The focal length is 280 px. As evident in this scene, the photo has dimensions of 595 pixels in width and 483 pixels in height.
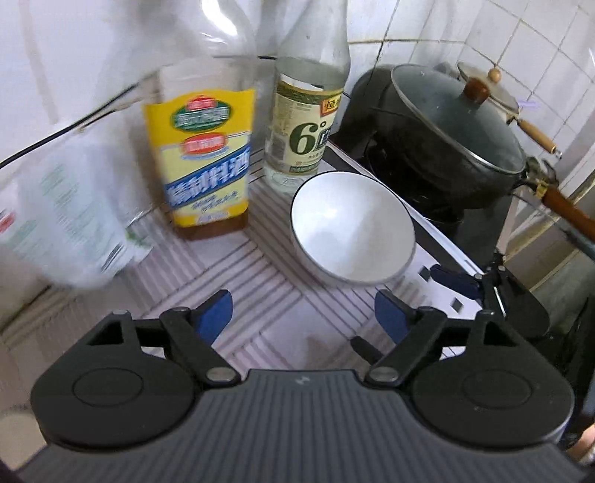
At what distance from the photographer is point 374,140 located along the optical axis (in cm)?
41.0

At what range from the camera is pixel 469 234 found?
438mm

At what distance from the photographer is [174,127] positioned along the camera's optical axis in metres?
0.151

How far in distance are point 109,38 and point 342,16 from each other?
17.8 cm

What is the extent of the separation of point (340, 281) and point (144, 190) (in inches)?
8.44

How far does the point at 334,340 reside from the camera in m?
0.241

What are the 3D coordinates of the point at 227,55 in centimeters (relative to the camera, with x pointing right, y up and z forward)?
(-4.2, 10.4, 13.8)

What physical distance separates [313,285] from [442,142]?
232mm

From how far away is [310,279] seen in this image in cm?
27.0

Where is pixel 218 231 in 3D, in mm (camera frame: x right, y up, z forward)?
(-79, -2, 267)

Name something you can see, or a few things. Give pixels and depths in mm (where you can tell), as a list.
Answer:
- black wok (439,156): 313 mm
- glass lid (457,115)

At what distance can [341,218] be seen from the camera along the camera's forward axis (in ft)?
0.944

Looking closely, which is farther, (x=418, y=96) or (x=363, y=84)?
(x=363, y=84)

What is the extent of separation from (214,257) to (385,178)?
0.280 m

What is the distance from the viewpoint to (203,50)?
5.12 inches

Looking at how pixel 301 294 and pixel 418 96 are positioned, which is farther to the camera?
pixel 418 96

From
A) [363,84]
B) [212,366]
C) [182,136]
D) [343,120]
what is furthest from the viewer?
[343,120]

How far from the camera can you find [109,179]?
0.208m
